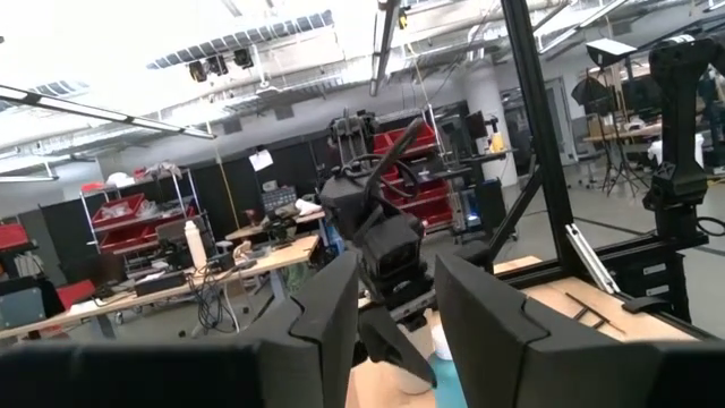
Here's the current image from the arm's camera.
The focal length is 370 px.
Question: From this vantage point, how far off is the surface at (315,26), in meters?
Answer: roughly 3.826 m

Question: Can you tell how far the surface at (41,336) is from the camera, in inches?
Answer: roughly 90.4 in

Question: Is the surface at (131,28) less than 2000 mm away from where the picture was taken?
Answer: no

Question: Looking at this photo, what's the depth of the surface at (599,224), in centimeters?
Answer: roughly 359.7 cm

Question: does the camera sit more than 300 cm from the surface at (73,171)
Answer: yes

